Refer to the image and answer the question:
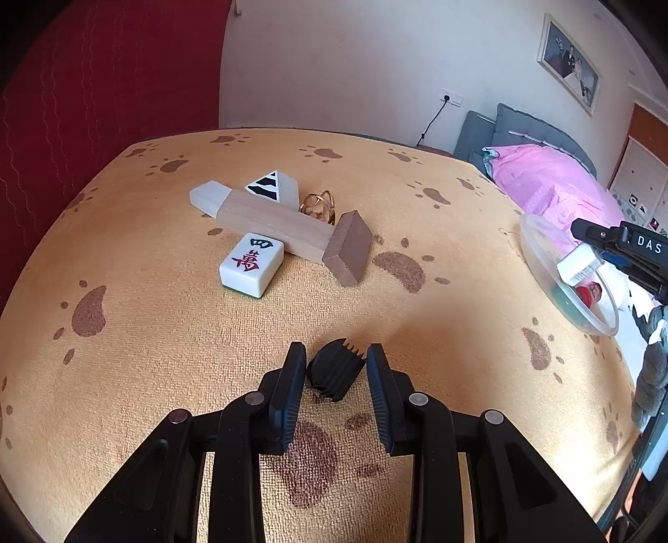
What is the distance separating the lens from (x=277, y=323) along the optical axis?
0.15m

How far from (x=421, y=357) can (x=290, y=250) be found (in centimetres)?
11.5

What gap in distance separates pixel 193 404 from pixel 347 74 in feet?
5.21

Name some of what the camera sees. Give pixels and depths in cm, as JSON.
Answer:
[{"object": "paw-print cloth", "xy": [167, 355], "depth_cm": 11.8}, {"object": "black ribbed cap", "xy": [335, 370], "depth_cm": 12.5}]

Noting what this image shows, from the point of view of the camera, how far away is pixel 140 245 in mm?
167

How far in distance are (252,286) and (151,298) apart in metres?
0.07

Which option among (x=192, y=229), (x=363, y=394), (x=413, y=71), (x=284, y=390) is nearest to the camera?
(x=284, y=390)

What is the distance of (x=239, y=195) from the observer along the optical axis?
173mm

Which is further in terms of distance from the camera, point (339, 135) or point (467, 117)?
point (467, 117)

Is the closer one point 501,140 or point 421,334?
point 421,334

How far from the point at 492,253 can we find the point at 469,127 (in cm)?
165.0

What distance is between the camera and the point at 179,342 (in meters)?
0.13

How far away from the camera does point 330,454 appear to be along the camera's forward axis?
0.10m

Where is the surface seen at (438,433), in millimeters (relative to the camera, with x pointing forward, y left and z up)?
(60, -30, -43)

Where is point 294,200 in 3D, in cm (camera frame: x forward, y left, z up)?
(21.0, 3.4, 7.1)

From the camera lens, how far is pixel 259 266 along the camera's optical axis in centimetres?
15.0

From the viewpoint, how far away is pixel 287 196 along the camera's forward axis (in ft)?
0.67

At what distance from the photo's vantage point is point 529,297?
21.6cm
